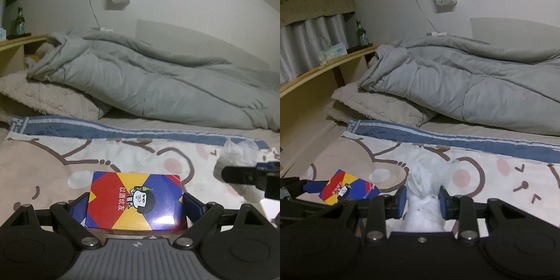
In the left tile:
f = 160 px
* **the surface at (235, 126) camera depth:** 628 mm
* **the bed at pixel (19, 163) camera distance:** 306 mm
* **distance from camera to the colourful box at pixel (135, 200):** 132 mm
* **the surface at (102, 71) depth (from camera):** 483 mm
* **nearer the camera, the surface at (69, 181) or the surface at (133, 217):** the surface at (133, 217)
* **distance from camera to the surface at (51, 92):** 424 mm
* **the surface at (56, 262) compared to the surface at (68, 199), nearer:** the surface at (56, 262)
